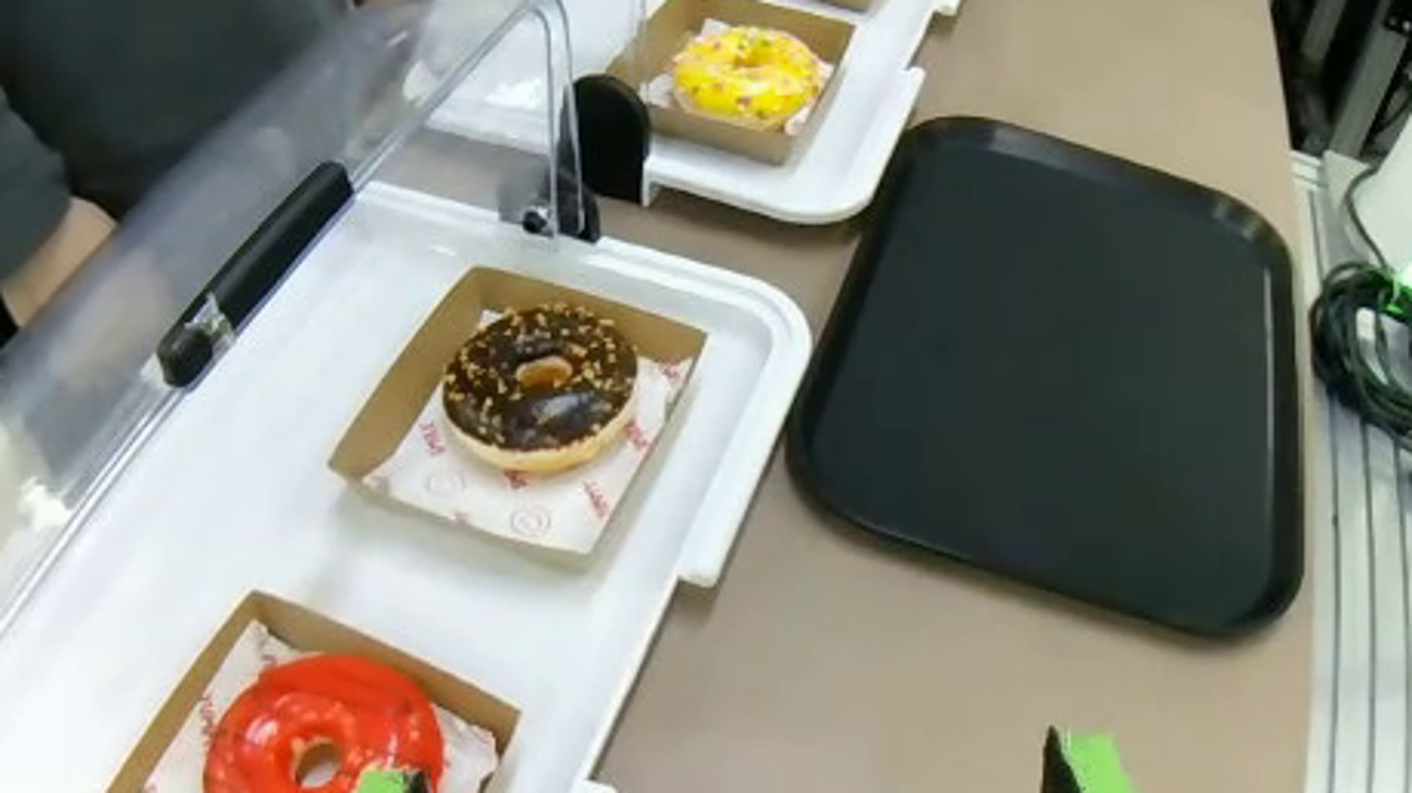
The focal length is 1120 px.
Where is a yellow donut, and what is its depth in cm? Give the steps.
Location: (755, 75)
Edges: (677, 57), (817, 92)
Size in the image = sqrt((817 - 677)^2 + (92 - 57)^2) = 144 px
True size: about 9.3 cm
Depth = focal length * true size / size in the image = 1120 * 9.3 / 144 = 72.3 cm
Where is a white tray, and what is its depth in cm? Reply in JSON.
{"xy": [229, 505], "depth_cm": 49.9}
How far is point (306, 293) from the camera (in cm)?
58.6
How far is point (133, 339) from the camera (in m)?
0.33
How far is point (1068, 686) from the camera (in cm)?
45.9
